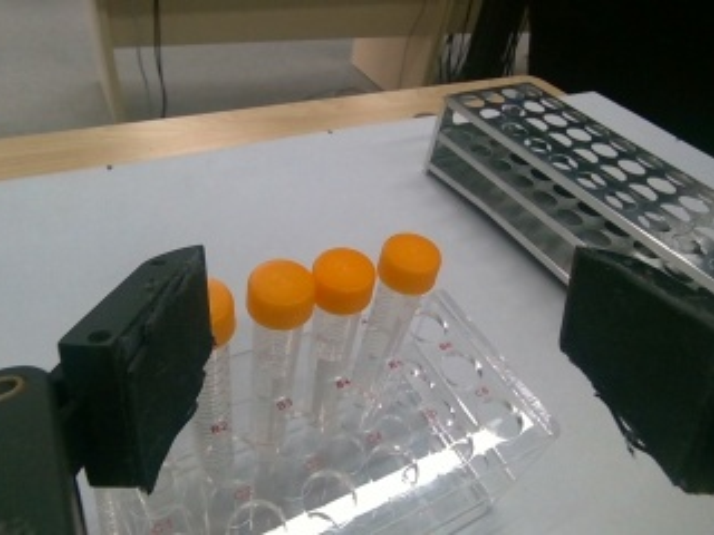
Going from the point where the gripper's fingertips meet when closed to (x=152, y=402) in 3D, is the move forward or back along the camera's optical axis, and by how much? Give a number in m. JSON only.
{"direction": "back", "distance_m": 0.043}

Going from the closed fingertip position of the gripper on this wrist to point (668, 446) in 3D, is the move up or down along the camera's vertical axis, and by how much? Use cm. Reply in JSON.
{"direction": "down", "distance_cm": 2.6}

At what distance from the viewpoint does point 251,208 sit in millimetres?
363

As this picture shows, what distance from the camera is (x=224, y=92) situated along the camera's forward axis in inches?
79.75

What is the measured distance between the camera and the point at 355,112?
0.552 m

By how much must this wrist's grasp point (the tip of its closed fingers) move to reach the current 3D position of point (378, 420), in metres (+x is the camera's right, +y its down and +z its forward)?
(0.002, 0.054, 0.064)

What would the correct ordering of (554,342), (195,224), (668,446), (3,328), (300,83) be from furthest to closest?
(300,83), (195,224), (554,342), (3,328), (668,446)

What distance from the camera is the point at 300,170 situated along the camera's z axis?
0.411 meters

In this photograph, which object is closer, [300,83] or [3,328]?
[3,328]

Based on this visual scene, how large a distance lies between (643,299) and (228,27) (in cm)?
162.9

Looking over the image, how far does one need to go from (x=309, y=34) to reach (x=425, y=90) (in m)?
1.148

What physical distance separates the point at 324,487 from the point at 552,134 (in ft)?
1.004

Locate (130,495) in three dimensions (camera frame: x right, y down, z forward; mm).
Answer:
(-67, 67, 139)

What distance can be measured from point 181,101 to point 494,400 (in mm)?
2024

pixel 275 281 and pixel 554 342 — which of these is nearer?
pixel 275 281

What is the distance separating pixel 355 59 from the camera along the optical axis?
2365 mm

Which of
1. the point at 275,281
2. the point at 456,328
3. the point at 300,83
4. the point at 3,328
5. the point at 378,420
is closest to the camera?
the point at 275,281

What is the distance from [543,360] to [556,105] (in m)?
0.223

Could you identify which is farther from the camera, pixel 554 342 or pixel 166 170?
pixel 166 170

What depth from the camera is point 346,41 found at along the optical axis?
2.592 meters

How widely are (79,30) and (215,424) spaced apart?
9.083 ft

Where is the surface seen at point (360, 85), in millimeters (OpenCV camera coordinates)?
(14, -839, 2234)

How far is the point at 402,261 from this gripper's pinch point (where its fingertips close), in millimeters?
53

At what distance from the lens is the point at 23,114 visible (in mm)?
1676

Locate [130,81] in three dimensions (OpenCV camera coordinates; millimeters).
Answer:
(-870, -716, 1815)

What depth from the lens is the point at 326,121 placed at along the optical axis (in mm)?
527

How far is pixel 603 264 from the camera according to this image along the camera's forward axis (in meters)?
0.089
